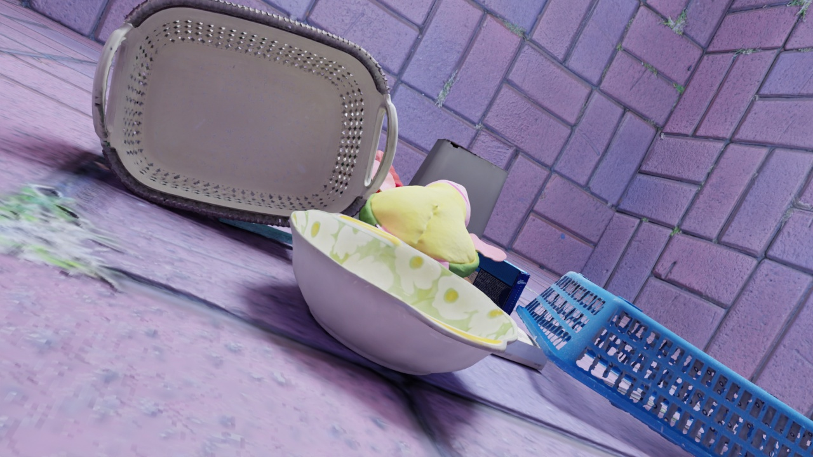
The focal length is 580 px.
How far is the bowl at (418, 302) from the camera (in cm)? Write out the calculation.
Opposite edges: (291, 213), (517, 340)
True size: about 19.5 cm
Size in the image = sqrt((517 - 291)^2 + (340 - 213)^2) = 259 px
Distance from the camera = focal length * true size / size in the image = 580 * 19.5 / 259 = 43.7 cm
